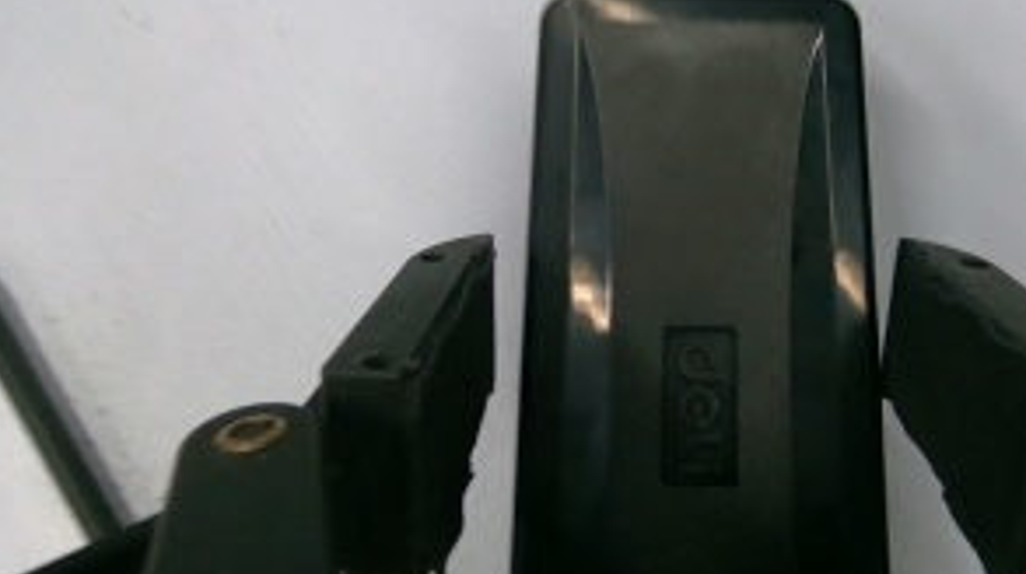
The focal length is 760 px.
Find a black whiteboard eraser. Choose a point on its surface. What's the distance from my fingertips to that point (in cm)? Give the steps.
Where the fingertips would meet: pixel (675, 278), depth ~ 11.2 cm
Black whiteboard eraser: pixel (698, 341), depth ~ 8.9 cm
Ahead = object depth - fingertip depth = 8.9 - 11.2 = -2.3 cm
Right of the fingertips ~ 0.1 cm
Down from the fingertips ~ 0.6 cm
Straight-line distance = sqrt(ahead**2 + right**2 + down**2) = sqrt((-2.3)**2 + 0.1**2 + 0.6**2) = 2.4 cm
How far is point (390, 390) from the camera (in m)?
0.06
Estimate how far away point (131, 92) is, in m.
0.15
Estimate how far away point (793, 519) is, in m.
0.08
